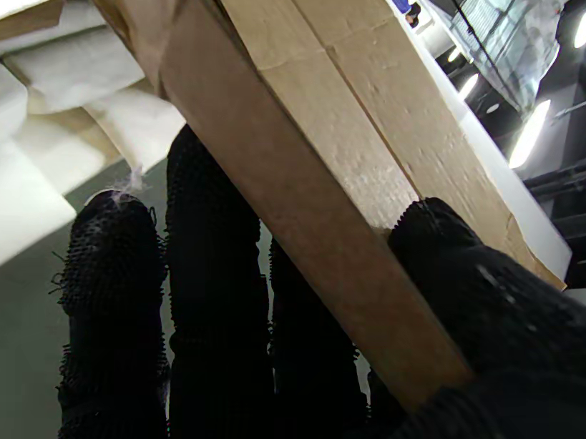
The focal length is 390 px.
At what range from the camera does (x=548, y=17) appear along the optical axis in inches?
102.30

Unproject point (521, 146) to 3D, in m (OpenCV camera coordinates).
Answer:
(2.227, -0.708, 3.701)

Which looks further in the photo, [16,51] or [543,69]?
[543,69]

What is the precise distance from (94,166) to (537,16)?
9.698 feet

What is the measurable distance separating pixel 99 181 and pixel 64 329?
0.830ft

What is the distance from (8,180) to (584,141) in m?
4.182

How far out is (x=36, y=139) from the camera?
0.654m

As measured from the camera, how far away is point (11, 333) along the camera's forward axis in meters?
0.545

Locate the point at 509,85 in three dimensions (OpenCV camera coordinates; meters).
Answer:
(1.161, -0.718, 2.034)

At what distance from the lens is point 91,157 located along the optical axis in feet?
2.265

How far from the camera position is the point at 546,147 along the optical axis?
3715 millimetres

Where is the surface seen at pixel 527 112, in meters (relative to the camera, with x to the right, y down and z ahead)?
(1.309, -0.597, 2.114)

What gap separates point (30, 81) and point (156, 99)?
0.663 ft

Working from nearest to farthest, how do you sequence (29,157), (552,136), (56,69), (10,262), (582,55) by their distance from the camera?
(10,262) < (29,157) < (56,69) < (552,136) < (582,55)

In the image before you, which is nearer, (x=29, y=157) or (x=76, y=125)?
(x=29, y=157)

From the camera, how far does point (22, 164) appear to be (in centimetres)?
62.9

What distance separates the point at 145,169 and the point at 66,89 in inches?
7.18

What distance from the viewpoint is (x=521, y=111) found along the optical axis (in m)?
2.084

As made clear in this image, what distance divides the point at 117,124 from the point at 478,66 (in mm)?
1919

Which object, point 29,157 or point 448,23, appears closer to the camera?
point 29,157

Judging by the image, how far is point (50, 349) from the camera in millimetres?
556

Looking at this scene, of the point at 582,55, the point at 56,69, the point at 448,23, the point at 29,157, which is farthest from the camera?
the point at 582,55

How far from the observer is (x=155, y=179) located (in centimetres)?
73.3
